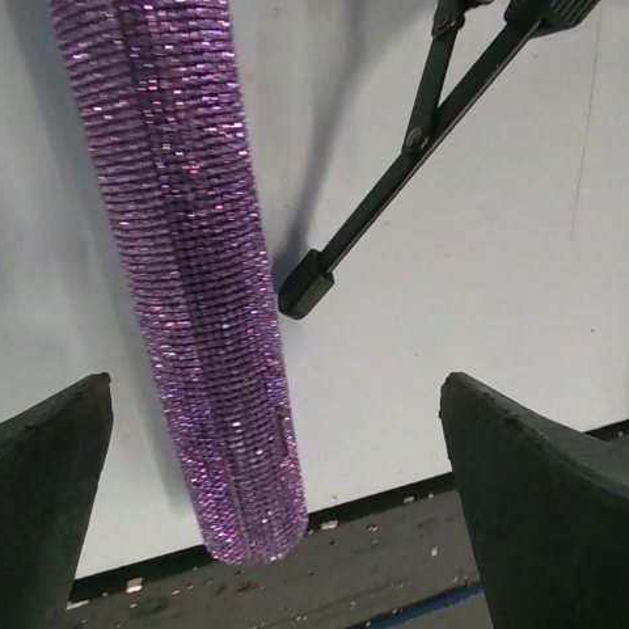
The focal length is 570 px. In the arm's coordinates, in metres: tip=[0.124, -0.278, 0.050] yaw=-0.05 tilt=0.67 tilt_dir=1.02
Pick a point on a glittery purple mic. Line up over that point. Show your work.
Glittery purple mic: at (147, 49)
Going straight down, the gripper lands at: (263, 375)
Offset right in the image ≈ -0.027 m
Offset up in the image ≈ 0.082 m
Image right, in the arm's axes = (cos(yaw), sin(yaw)) = (cos(-0.05), sin(-0.05)) = (0.999, -0.050)
Image up, in the arm's axes = (-sin(yaw), cos(yaw)) = (0.050, 0.999)
Move = offset right * image right + offset up * image up = -0.027 * (0.999, -0.050) + 0.082 * (0.050, 0.999) = (-0.023, 0.083) m
New position = tip + move = (0.124, -0.278) + (-0.023, 0.083) = (0.101, -0.195) m
Length of the move = sqrt((-0.023)^2 + 0.083^2) = 0.086 m
Lined up before moving (within 0.02 m)? 0.086 >= 0.02, so no
